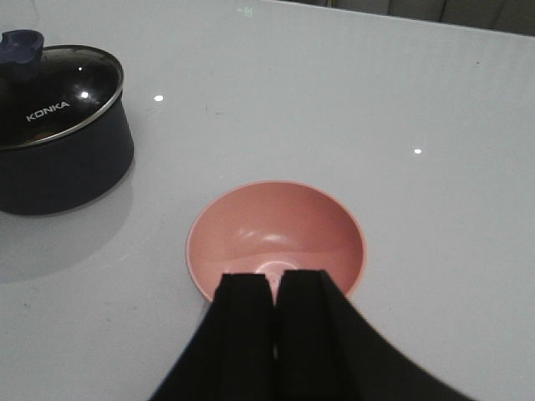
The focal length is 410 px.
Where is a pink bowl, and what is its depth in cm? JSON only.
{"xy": [268, 227], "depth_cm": 39.6}
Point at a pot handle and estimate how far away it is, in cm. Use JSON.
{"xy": [21, 45], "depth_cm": 38.5}
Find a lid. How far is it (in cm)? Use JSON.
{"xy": [58, 91], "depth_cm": 40.2}
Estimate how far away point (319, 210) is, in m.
0.383
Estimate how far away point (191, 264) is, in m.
0.336
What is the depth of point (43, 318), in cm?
34.5
